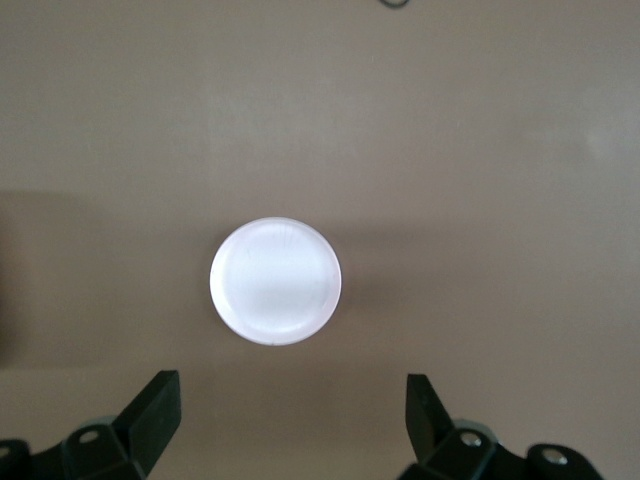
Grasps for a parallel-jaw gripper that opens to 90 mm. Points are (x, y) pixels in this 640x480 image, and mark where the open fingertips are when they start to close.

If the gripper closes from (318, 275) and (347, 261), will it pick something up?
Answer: Yes

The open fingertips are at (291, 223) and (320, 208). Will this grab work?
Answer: No

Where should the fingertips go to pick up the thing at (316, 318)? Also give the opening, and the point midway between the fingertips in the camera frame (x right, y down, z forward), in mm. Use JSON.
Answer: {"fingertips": [[273, 321], [273, 349]], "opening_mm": 44, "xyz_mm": [-73, 139, 575]}

